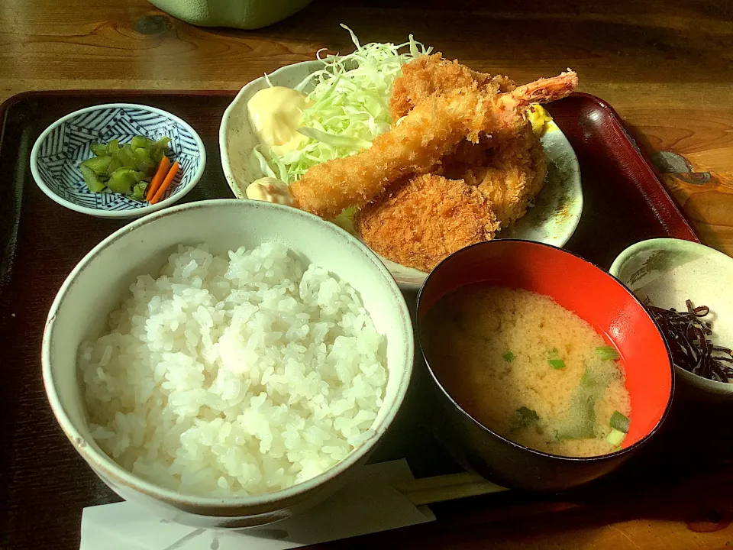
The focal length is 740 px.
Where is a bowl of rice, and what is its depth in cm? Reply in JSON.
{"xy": [228, 361], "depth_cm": 28.4}
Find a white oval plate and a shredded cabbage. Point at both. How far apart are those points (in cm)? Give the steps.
White oval plate: at (531, 226), depth ≈ 39.3 cm
Shredded cabbage: at (343, 105), depth ≈ 43.0 cm
Difference across the image ≈ 12.5 cm
Depth difference = 43.0 - 39.3 = 3.7 cm
Distance = √(difference across the image² + depth difference²) = √(12.5² + 3.7²) = 13.0 cm
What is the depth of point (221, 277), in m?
0.31
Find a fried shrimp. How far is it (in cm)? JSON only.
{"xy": [421, 143], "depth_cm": 36.8}
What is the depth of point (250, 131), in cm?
41.2
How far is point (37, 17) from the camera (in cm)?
50.9
